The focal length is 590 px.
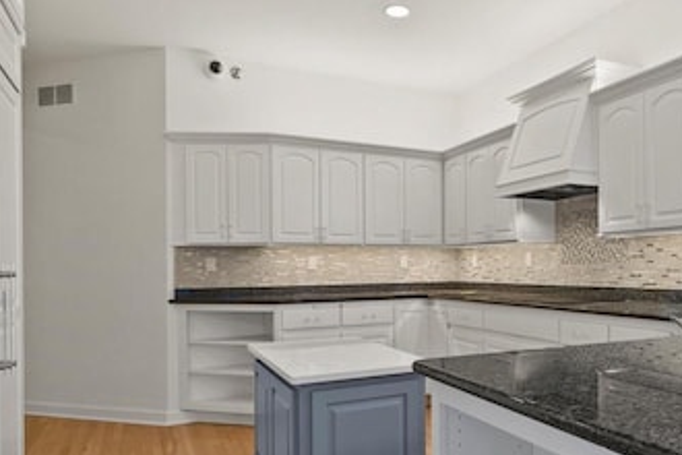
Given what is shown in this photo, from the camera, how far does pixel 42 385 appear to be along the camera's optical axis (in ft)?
17.5

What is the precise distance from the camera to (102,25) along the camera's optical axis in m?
4.80

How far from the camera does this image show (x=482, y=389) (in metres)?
1.08

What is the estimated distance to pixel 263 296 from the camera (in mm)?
4991

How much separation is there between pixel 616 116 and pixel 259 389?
2.59 meters

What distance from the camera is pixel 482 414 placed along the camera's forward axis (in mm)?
1144

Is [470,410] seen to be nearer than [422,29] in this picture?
Yes

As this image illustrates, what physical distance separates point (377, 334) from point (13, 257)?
9.52 ft

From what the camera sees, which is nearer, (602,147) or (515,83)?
(602,147)

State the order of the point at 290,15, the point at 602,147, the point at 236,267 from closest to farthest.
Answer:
the point at 602,147 < the point at 290,15 < the point at 236,267

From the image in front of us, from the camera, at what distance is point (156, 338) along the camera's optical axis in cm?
497

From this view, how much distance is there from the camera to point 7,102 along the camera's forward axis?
8.58 feet

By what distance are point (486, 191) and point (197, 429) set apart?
295 cm

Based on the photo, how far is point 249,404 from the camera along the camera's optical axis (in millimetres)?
4691

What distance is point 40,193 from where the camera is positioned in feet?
17.8

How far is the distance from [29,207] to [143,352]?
5.07 ft

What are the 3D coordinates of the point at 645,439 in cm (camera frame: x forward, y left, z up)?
(70, -40, -28)

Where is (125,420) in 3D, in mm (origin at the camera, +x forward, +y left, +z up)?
(4992, 1642, -1543)

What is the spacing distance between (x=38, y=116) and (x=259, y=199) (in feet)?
6.46

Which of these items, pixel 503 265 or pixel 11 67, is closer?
pixel 11 67

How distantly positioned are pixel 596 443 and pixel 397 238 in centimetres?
467

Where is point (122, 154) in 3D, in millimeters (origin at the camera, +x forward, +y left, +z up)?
(5215, 1660, 559)

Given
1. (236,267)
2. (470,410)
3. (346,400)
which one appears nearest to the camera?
(470,410)
